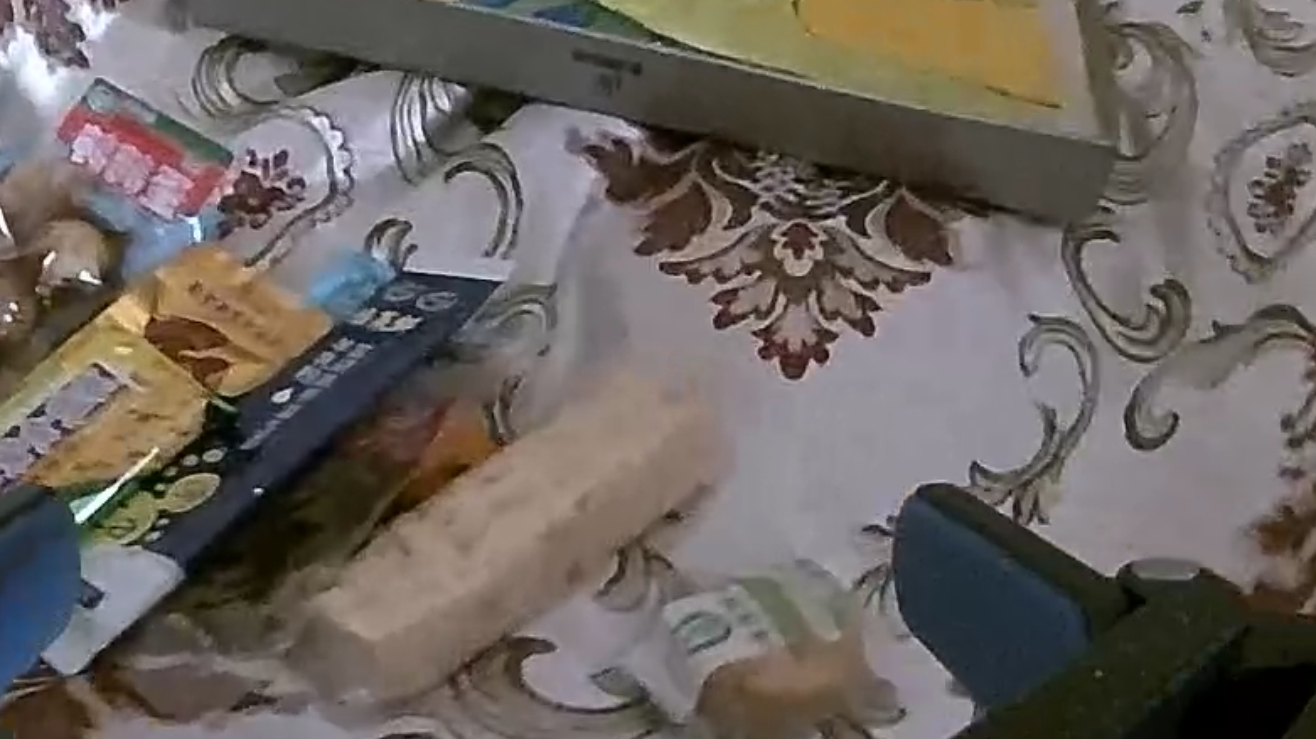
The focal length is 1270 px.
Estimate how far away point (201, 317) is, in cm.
39.1
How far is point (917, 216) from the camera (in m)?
0.413
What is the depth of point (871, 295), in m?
0.393
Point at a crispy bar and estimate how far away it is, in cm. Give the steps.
Position in the image: (521, 547)
Opposite edges: (454, 485), (544, 613)
Size in the image = sqrt((544 - 454)^2 + (613 - 485)^2) = 156 px
True size: about 4.1 cm
Distance = focal length * true size / size in the image = 1270 * 4.1 / 156 = 33.4 cm
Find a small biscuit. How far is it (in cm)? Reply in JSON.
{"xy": [767, 648], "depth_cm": 27.8}
